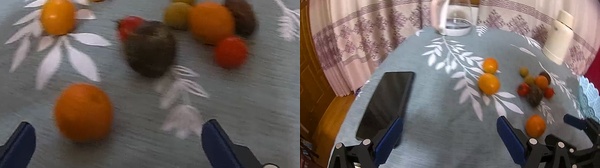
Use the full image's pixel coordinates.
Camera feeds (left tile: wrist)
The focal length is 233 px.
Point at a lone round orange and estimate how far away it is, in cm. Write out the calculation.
Position in the image: (83, 111)
Edges: (53, 113), (113, 113)
Span in pixels = 113 - 53 = 60 px
Real span ≈ 3.8 cm
Depth = focal length · real span / span in pixels = 233 · 3.8 / 60 = 14.8 cm
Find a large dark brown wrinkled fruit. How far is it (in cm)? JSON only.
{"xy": [150, 49], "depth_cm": 16.7}
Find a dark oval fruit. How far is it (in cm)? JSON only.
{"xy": [241, 15], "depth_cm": 18.0}
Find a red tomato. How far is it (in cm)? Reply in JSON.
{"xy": [130, 25], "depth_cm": 19.4}
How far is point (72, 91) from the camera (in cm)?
14.7
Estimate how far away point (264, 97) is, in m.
0.151
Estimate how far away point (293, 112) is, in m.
0.136
